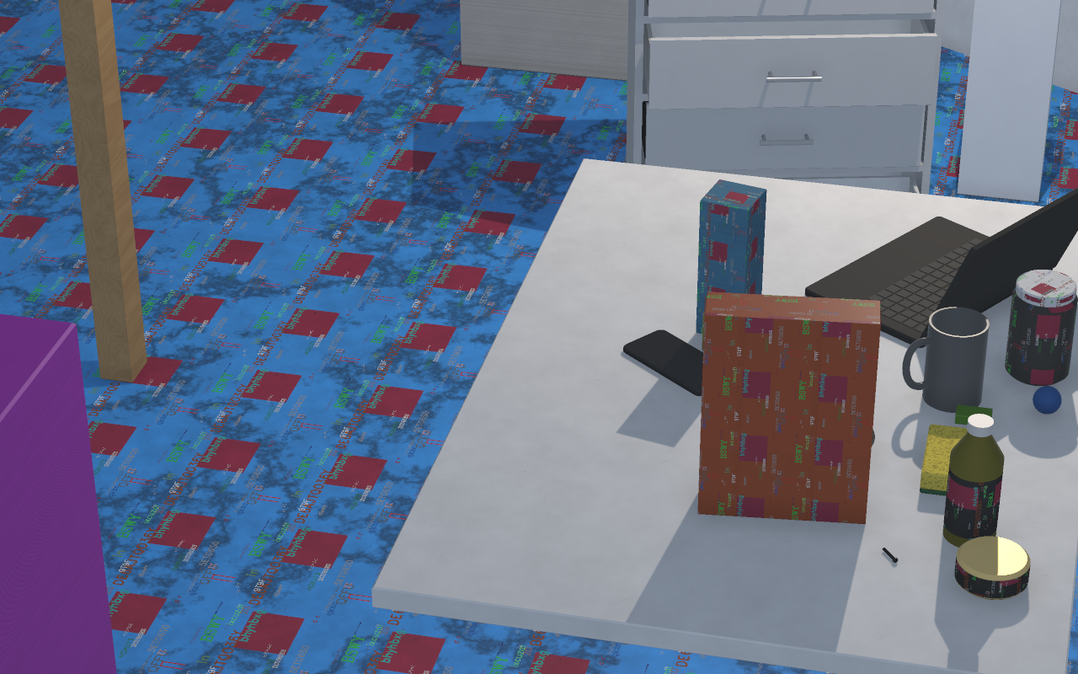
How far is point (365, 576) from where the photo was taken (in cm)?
419.4

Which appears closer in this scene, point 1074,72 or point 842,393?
point 842,393

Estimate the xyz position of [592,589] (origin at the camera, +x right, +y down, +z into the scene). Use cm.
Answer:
(6.2, 29.2, 291.0)

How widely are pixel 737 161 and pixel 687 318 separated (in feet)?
5.421

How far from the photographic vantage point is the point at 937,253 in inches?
140.42

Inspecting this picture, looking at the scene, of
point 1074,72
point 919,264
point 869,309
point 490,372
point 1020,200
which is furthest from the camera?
point 1074,72

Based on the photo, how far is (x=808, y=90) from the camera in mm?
4901

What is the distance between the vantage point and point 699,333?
3.402 m

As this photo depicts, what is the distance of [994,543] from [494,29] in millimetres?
3150

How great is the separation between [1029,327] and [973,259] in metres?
0.113

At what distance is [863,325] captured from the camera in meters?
2.877

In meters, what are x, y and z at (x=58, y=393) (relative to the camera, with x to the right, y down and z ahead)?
(-0.623, 0.074, 3.255)

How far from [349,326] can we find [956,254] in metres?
1.646

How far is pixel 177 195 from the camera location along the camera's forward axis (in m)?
5.367

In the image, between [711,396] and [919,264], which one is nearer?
[711,396]

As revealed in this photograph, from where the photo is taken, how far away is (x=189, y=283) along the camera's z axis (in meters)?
5.043

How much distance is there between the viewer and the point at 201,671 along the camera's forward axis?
3981 millimetres
